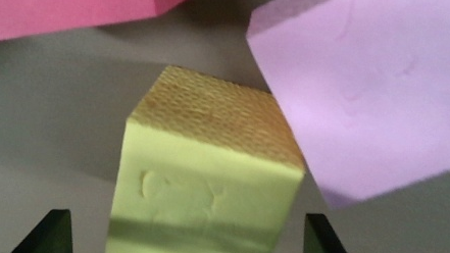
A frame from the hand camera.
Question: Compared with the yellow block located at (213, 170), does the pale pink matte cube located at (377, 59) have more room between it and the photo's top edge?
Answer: no

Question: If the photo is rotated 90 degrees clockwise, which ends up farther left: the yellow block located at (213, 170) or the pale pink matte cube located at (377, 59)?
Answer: the yellow block

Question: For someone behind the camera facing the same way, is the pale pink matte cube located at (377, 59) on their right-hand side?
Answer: yes

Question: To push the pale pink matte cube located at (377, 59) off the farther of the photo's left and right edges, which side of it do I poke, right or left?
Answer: right

